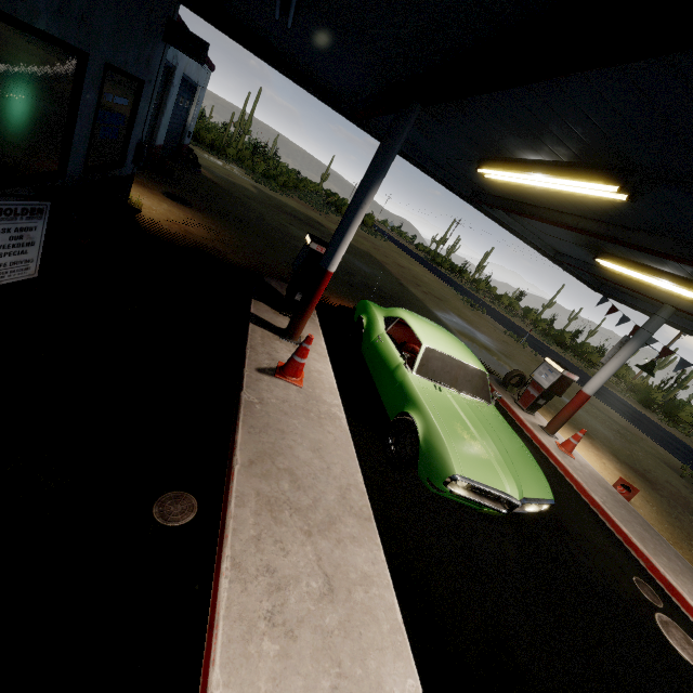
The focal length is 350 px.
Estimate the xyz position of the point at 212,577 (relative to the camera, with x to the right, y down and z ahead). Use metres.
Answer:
(-0.98, 1.69, 2.53)

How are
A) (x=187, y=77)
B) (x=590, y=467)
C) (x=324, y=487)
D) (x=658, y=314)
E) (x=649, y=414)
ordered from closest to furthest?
(x=324, y=487)
(x=658, y=314)
(x=590, y=467)
(x=187, y=77)
(x=649, y=414)

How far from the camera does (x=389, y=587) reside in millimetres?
2957

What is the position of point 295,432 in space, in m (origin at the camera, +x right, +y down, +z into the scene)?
(-0.60, 1.00, 4.01)

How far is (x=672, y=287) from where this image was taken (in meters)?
6.07

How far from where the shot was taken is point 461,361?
5.69m

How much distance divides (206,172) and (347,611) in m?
20.8

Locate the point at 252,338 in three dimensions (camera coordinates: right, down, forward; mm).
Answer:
(-1446, -125, 5348)

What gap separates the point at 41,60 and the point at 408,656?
6.54m

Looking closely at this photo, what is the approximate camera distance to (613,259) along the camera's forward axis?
7.12m

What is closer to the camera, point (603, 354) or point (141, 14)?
point (141, 14)

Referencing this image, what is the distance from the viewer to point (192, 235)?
8.48m

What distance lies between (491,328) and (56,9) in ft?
72.6

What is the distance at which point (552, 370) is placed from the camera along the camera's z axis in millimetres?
9133

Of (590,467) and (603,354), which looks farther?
(603,354)

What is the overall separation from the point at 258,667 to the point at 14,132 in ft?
17.7

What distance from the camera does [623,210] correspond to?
4695 mm

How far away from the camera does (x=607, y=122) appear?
3.04 metres

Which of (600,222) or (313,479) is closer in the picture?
(313,479)

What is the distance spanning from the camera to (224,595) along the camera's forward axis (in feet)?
7.54

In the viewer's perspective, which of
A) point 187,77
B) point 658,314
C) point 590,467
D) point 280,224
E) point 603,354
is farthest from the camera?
point 603,354

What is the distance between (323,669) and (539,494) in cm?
336

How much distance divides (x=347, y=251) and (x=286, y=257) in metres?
9.59
